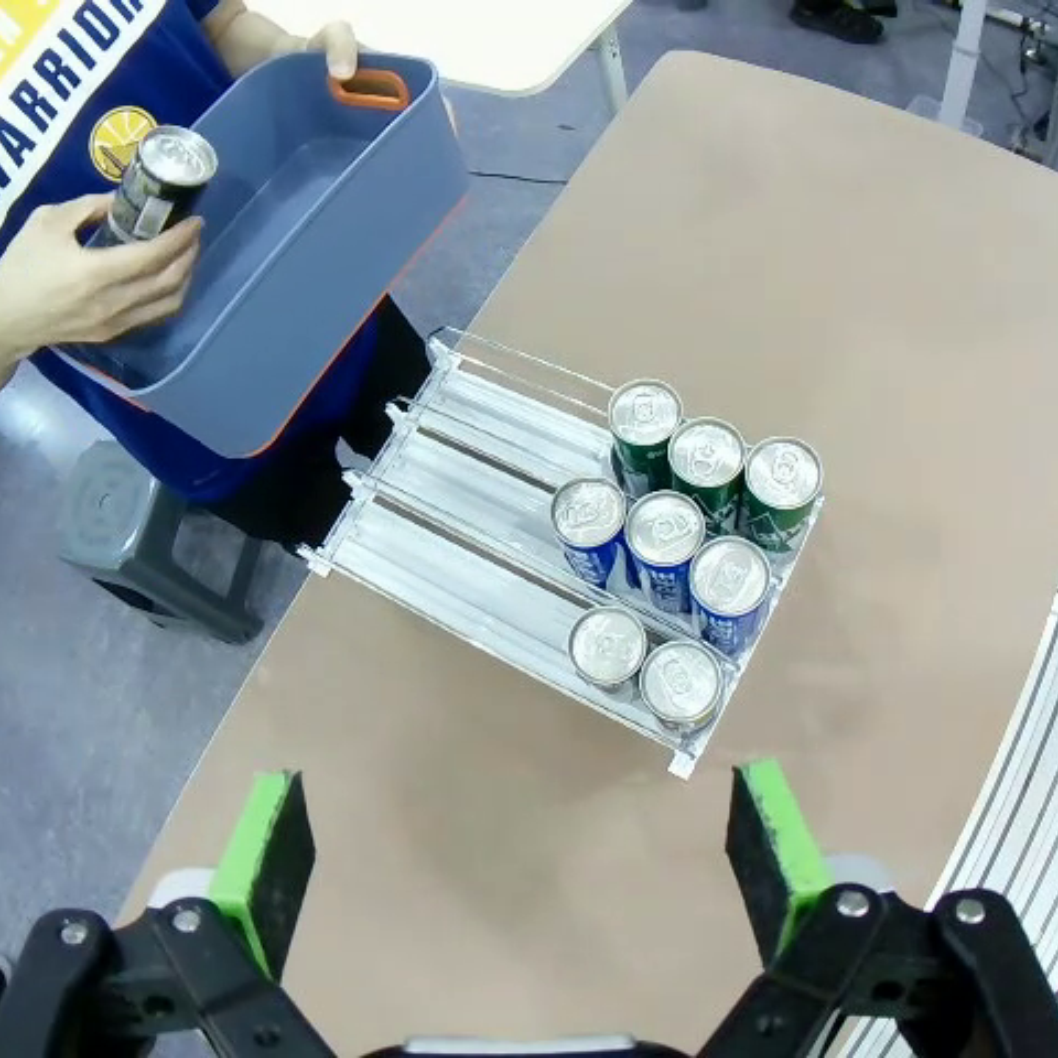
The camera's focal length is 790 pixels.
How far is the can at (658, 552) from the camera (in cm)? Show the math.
Real size ≈ 4.1 cm
Endpoints: (631, 552), (695, 552)
Size in the image = 695 - 631 = 64 px
Depth = focal length * real size / size in the image = 790 * 4.1 / 64 = 50.6 cm
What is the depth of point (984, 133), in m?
1.77
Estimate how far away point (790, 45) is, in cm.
201.6
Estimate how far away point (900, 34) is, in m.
1.95
